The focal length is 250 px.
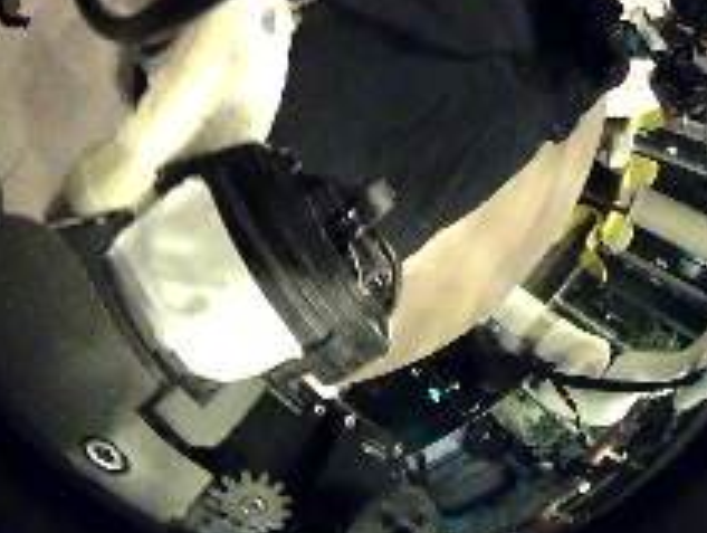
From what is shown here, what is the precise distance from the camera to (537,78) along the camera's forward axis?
16.7 cm

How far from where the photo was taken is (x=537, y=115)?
0.20 m

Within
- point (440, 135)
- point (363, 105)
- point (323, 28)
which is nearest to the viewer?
point (323, 28)

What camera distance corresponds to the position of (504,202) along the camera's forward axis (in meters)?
0.28

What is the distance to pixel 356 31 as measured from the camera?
0.10 meters

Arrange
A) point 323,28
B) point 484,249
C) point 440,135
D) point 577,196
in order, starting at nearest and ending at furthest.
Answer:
point 323,28
point 440,135
point 484,249
point 577,196

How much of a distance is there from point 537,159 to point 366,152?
26.1cm

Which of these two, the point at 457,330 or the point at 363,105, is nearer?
the point at 363,105

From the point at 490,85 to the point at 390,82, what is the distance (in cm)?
10.1

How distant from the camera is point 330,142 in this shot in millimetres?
140

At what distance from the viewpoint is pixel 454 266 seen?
0.31m

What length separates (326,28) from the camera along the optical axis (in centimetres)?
9.1

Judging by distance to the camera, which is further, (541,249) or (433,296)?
(541,249)

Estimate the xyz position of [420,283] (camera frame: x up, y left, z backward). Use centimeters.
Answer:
(-2.2, -7.4, -30.1)

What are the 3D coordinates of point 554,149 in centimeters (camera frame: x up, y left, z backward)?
(12.7, -28.8, -27.5)

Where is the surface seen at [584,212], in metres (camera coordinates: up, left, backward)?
(0.224, -2.391, -2.114)

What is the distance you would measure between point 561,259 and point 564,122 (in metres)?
3.86

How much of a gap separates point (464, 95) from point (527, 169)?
178mm

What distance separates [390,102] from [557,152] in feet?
1.04

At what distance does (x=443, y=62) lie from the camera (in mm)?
126

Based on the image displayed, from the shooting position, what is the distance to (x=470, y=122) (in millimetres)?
169

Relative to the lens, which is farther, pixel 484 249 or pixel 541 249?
pixel 541 249

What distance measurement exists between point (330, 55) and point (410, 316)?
0.31 meters
